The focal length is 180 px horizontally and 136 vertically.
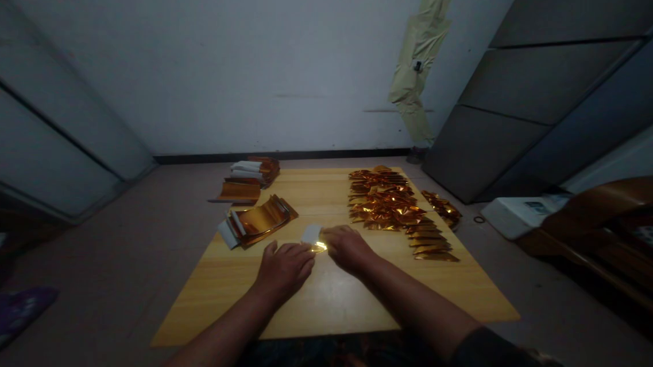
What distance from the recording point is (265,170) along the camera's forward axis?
0.628 meters

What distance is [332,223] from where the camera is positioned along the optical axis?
1.575 feet

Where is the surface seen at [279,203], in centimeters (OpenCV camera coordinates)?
(-12.8, 7.4, 50.3)

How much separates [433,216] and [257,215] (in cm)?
47.6

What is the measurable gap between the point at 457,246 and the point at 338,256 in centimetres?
28.6

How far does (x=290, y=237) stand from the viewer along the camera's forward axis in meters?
0.451

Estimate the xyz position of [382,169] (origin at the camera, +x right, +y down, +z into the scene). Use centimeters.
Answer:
(22.3, -7.7, 70.7)

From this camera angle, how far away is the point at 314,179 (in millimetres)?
669

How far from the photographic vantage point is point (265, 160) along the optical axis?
634 millimetres

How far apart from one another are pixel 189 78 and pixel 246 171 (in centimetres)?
133.4

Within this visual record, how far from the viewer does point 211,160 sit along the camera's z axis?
6.003 ft

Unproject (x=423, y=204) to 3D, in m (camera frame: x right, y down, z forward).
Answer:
(0.295, 0.084, 0.542)

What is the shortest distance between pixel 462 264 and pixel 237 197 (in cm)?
62.9

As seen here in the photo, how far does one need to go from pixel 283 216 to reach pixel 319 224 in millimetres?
99

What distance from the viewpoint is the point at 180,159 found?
171.1 centimetres

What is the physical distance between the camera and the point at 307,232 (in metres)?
0.461

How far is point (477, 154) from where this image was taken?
1.100 meters

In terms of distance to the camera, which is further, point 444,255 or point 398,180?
point 398,180

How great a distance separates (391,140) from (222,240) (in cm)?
177.5
